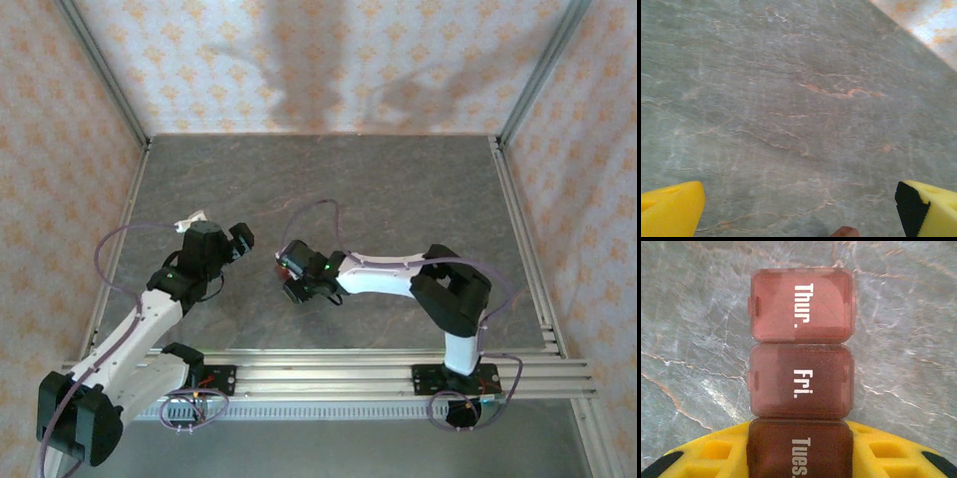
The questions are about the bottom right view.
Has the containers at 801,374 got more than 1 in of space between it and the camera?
yes
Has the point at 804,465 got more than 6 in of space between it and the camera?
no
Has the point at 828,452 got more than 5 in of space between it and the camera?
no
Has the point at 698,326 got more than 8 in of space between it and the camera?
no
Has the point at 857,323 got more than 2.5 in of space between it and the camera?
yes
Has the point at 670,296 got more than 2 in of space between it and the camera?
yes
